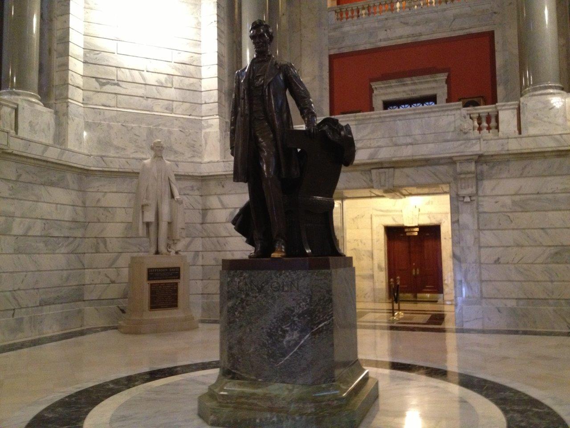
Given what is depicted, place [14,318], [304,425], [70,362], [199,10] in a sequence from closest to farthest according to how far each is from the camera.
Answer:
[304,425] < [70,362] < [14,318] < [199,10]

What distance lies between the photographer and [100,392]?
4.83 meters

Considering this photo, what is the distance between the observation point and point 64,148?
32.3 ft

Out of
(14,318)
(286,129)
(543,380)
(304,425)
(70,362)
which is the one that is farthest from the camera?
(14,318)

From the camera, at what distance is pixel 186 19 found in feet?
40.5

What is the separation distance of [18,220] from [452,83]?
11357 millimetres

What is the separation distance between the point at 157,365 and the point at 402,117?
6726 mm

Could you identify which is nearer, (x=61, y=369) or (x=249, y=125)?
(x=249, y=125)

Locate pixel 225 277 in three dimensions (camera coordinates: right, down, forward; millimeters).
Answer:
(-461, 500, 4148)

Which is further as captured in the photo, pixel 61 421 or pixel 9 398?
pixel 9 398

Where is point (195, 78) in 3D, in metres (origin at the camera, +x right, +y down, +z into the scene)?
(-2.07, -3.13, 12.29)

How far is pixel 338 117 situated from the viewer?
35.6 feet

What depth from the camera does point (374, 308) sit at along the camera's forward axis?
43.2ft

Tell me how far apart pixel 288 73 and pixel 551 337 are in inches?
247

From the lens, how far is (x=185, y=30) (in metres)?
12.3

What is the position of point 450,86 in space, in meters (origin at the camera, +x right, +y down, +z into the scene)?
(4.58, -3.51, 14.63)

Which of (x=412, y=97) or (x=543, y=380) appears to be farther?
(x=412, y=97)

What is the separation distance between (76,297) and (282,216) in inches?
292

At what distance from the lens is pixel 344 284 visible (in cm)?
423

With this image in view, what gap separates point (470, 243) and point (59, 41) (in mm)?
9037

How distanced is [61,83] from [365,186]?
6.45 m

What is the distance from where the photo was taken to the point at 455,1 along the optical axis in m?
14.8

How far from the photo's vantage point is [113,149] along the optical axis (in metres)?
11.1
